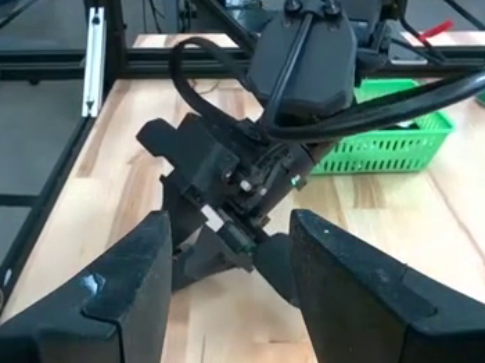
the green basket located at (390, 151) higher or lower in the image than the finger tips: Higher.
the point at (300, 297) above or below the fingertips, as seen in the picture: Below.
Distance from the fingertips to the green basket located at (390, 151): 371 millimeters.
